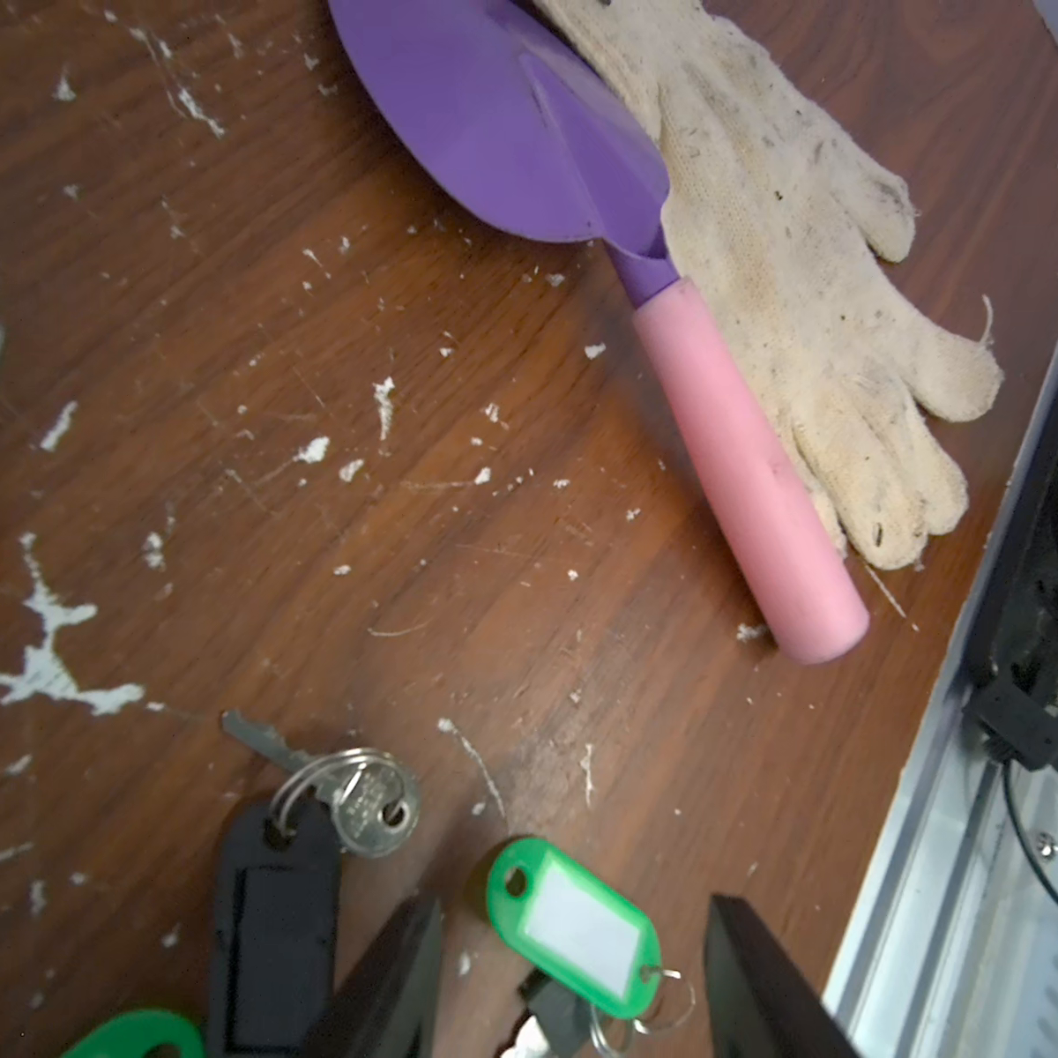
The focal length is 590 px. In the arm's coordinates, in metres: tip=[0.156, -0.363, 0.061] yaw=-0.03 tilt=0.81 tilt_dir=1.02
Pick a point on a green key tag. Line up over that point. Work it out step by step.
Green key tag: pixel (563, 920)
Where the gripper would land: (469, 849)
Offset right in the image ≈ 0.019 m
Offset up in the image ≈ -0.014 m
Image right, in the arm's axes = (cos(yaw), sin(yaw)) = (cos(-0.03), sin(-0.03)) = (1.000, -0.030)
Image up, in the arm's axes = (-sin(yaw), cos(yaw)) = (0.030, 1.000)
Move = offset right * image right + offset up * image up = 0.019 * (1.000, -0.030) + (-0.014) * (0.030, 1.000) = (0.019, -0.015) m
Target = tip + move = (0.156, -0.363) + (0.019, -0.015) = (0.175, -0.378) m
Length of the move = sqrt(0.019^2 + (-0.015)^2) = 0.024 m
Lined up before moving (within 0.02 m)? 0.024 >= 0.02, so no
